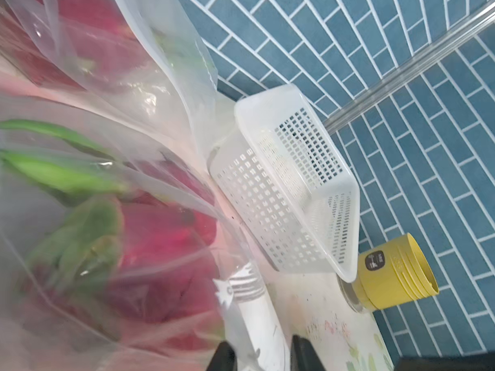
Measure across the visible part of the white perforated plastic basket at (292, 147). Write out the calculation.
Physical span: about 25.0 cm
Edges: (237, 102), (349, 281)
Span in the image = sqrt((349 - 237)^2 + (281 - 102)^2) = 211 px
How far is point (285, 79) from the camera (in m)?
0.615
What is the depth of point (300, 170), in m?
0.637
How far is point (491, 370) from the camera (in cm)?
16.8
